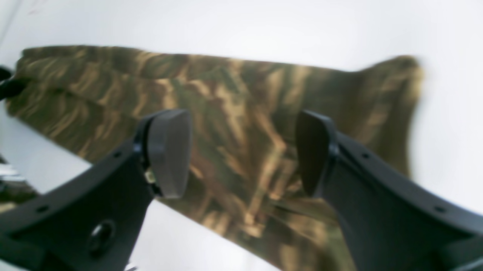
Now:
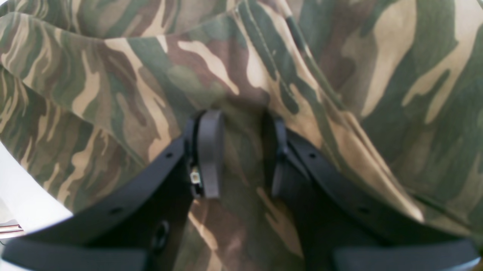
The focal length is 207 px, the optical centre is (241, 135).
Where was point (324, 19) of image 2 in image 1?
[261, 80]
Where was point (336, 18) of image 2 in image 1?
[266, 80]
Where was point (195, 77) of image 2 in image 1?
[204, 102]
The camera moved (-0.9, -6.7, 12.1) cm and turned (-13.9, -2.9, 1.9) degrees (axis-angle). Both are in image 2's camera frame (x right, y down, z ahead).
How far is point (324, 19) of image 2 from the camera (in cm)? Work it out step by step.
Same point in image 1: (261, 80)
Lens distortion: small
Corrected for the turn = (261, 80) rotated by (13.9, 2.9, -1.9) degrees = (271, 20)
Shift in x = 271 − 324 = -53 px
Pixels from centre = 271 − 241 = 30 px
Depth = (focal length × move right − pixels from centre × move ahead) ÷ shift = (207 × (-0.9) − 30 × 12.1) ÷ (-53) = (-186.3 − 363) ÷ (-53) = -549.3 ÷ (-53) = 10.4 cm
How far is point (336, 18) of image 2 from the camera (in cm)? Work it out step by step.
Same point in image 1: (266, 80)
Lens distortion: small
Corrected for the turn = (266, 80) rotated by (13.9, 2.9, -1.9) degrees = (277, 19)
Shift in x = 277 − 336 = -59 px
Pixels from centre = 277 − 241 = 36 px
Depth = (focal length × move right − pixels from centre × move ahead) ÷ shift = (207 × (-0.9) − 36 × 12.1) ÷ (-59) = (-186.3 − 435.6) ÷ (-59) = -621.9 ÷ (-59) = 10.5 cm
